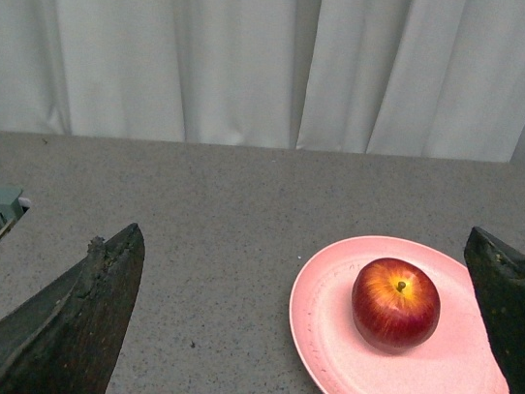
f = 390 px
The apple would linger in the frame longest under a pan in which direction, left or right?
right

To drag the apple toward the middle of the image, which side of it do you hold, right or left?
left

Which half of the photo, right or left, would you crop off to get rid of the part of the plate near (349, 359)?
right

